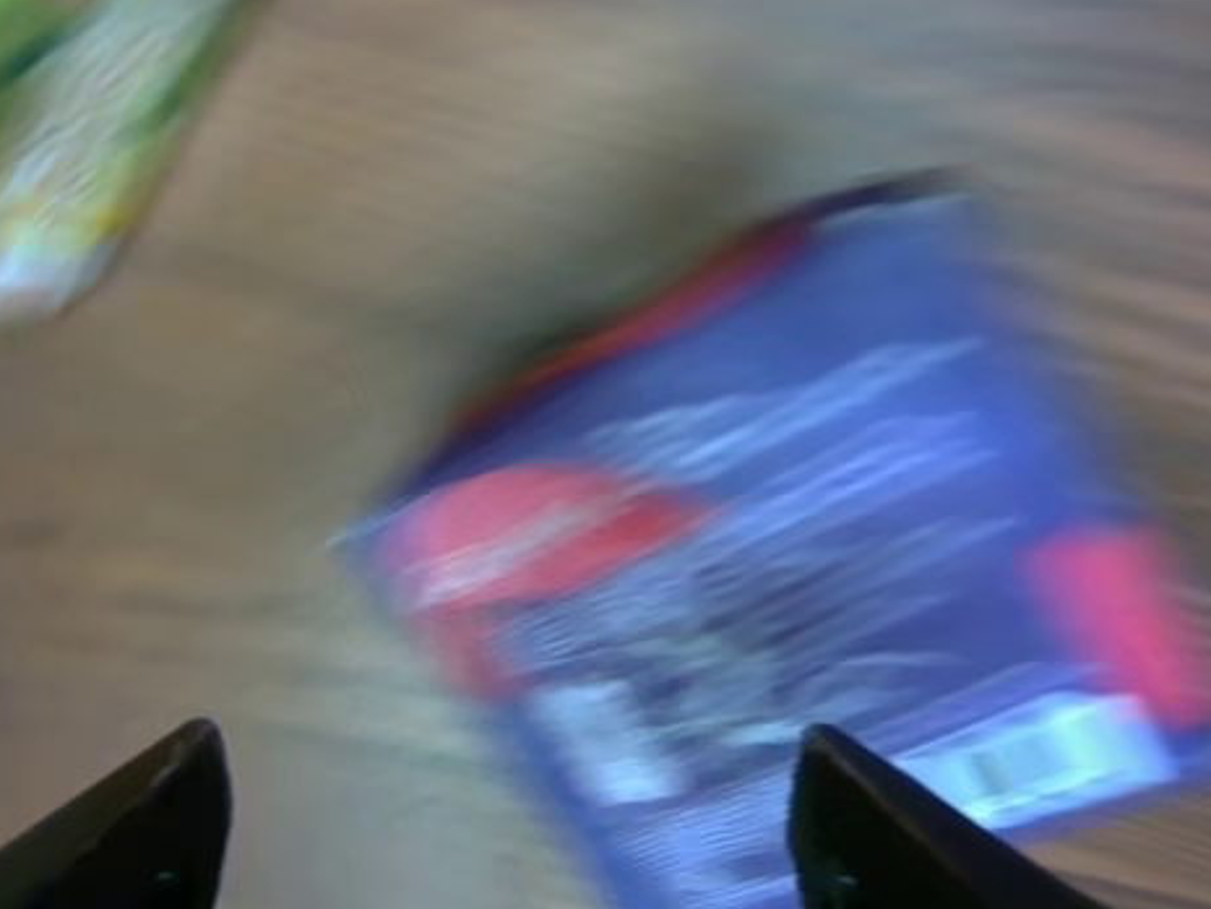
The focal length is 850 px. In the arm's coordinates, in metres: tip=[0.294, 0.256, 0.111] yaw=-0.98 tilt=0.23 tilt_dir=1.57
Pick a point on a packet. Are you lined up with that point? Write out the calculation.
Packet: pixel (777, 524)
Going straight down, the gripper lands at: (570, 556)
Gap right in the picture ≈ 0.034 m
Gap up in the picture ≈ 0.010 m
Picture right, in the arm's axes = (cos(yaw), sin(yaw)) = (cos(-0.98), sin(-0.98)) = (0.557, -0.830)
Picture up, in the arm's axes = (-sin(yaw), cos(yaw)) = (0.830, 0.557)
Move = gap right * picture right + gap up * picture up = 0.034 * (0.557, -0.830) + 0.010 * (0.830, 0.557) = (0.027, -0.023) m
New position = tip + move = (0.294, 0.256) + (0.027, -0.023) = (0.321, 0.233) m
Distance to move = sqrt(0.027^2 + (-0.023)^2) = 0.035 m
Lined up (within 0.02 m)? 0.035 >= 0.02, so no
